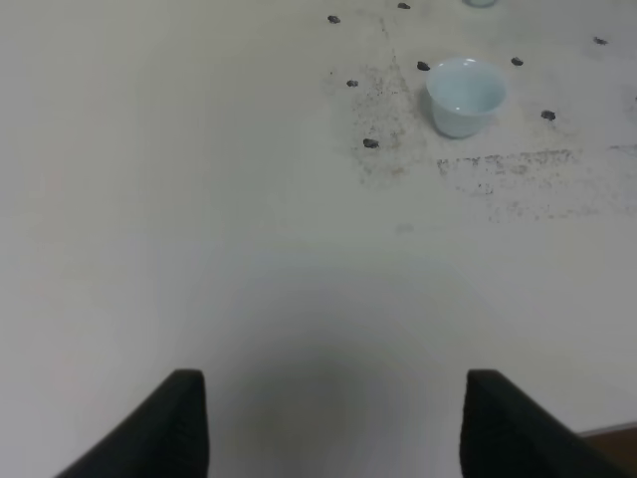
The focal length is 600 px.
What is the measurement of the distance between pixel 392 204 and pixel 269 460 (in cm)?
18.6

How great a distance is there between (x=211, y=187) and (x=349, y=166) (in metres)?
0.098

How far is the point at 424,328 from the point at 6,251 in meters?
0.262

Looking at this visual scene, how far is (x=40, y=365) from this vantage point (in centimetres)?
33.9

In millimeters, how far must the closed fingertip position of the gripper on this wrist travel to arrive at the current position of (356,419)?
216

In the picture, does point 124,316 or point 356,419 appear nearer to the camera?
point 356,419

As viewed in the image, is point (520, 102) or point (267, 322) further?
point (520, 102)

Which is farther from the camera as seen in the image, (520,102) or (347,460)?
(520,102)

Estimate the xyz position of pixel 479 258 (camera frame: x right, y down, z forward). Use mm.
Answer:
(100, 10, 390)

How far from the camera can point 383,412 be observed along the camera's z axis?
33.2 centimetres

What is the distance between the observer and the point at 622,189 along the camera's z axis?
426 mm

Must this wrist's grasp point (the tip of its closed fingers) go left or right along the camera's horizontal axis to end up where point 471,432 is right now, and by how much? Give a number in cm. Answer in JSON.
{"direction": "right", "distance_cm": 2.5}

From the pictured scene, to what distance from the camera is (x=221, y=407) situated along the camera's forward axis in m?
0.330

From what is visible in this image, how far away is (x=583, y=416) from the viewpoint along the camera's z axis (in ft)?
1.100

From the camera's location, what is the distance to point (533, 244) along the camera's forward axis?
0.398 metres

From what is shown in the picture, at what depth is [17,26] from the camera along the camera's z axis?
0.500 m

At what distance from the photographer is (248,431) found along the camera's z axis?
32.3 centimetres

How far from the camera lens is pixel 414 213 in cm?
40.9

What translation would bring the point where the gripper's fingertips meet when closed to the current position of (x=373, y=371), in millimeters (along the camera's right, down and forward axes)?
(25, 44, 221)

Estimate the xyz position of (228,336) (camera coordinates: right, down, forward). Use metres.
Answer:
(-0.056, 0.055, 0.354)

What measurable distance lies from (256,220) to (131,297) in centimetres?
9.2

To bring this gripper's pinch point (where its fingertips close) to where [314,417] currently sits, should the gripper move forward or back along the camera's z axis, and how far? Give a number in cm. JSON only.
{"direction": "forward", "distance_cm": 20.5}

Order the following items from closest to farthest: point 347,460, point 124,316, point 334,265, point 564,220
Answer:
point 347,460 < point 124,316 < point 334,265 < point 564,220

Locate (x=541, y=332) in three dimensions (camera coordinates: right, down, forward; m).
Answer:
(0.130, 0.053, 0.363)

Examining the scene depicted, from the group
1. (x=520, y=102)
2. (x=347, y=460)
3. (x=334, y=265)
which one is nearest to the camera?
(x=347, y=460)

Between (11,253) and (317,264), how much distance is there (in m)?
0.190

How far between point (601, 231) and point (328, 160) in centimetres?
19.0
